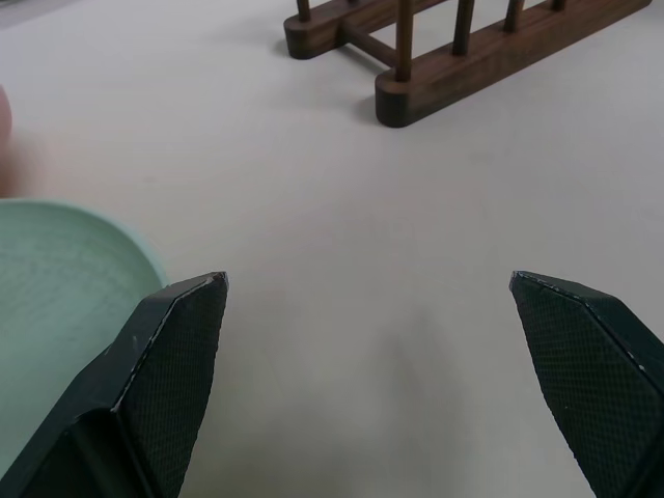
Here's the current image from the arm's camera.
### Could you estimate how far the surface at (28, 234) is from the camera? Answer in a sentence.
Along the camera's viewing axis, the surface at (28, 234) is 6.8 inches out.

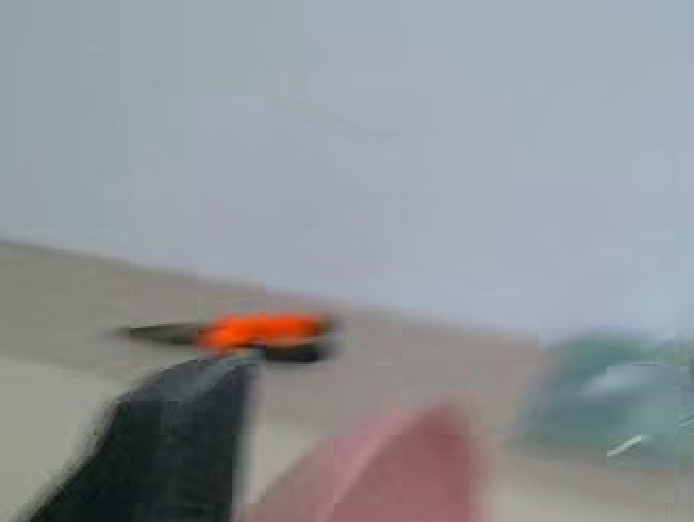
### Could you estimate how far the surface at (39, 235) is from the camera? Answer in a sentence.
Along the camera's viewing axis, the surface at (39, 235) is 32.4 inches out.

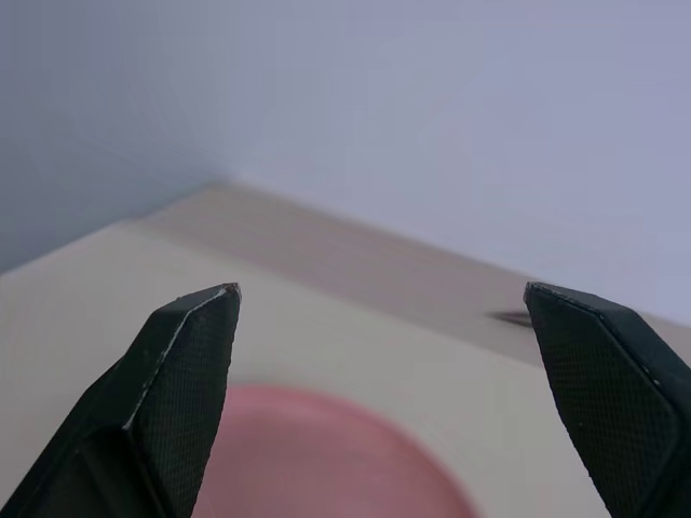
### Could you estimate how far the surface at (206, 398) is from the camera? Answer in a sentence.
Along the camera's viewing axis, the surface at (206, 398) is 3.1 inches out.

